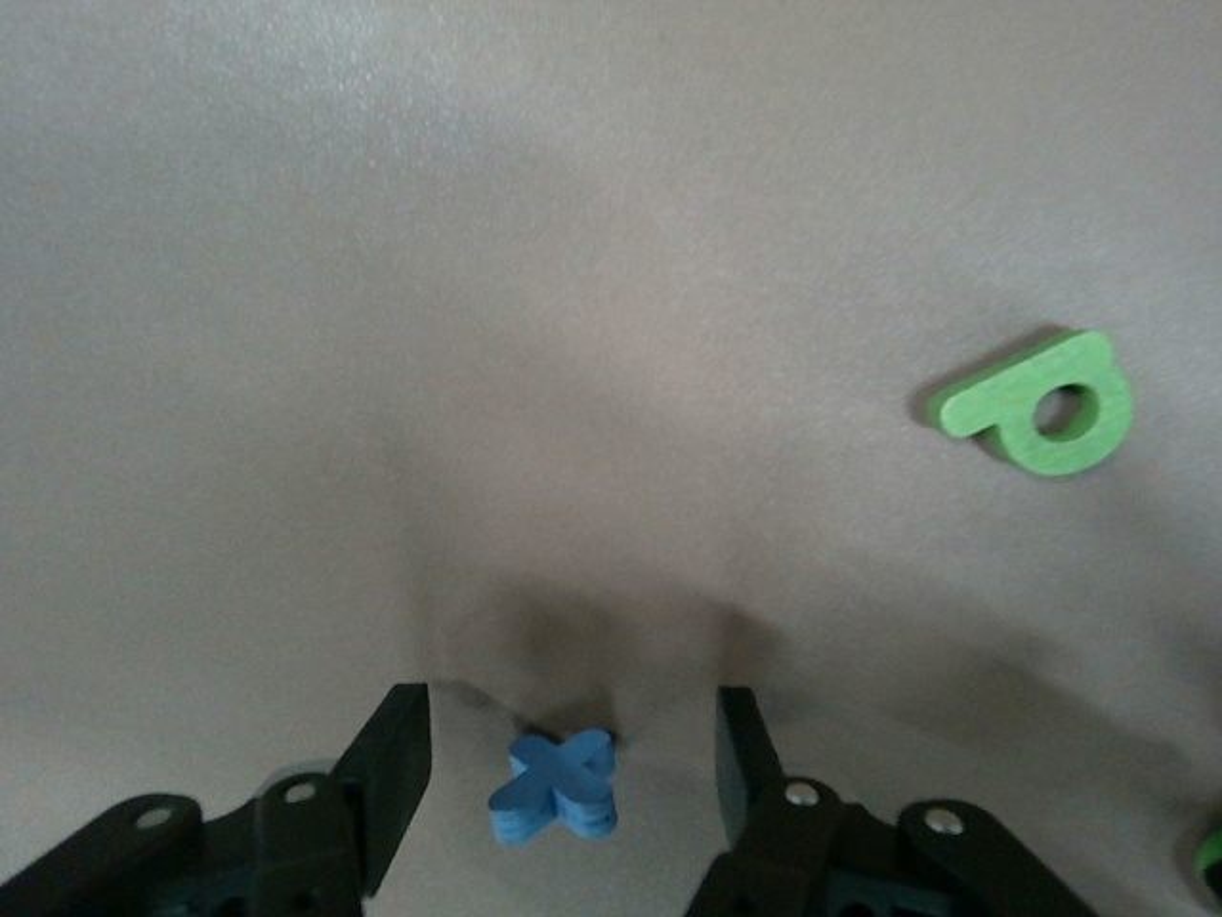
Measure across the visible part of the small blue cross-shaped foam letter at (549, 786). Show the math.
Physical span ≈ 2.2 cm
Endpoints: (497, 790), (611, 782)
Apparent span = √((611 − 497)² + (790 − 782)²) = 114 px
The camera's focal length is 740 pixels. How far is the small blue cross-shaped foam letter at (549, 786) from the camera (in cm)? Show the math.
Depth = focal length × physical span ÷ apparent span = 740 × 2.2 ÷ 114 = 14.3 cm
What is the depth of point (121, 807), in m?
0.10
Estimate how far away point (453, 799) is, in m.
0.17
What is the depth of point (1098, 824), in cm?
16.1
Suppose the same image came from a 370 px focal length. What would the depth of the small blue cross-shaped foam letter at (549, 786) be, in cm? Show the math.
Depth = focal length × physical span ÷ apparent span = 370 × 2.2 ÷ 114 = 7.1 cm
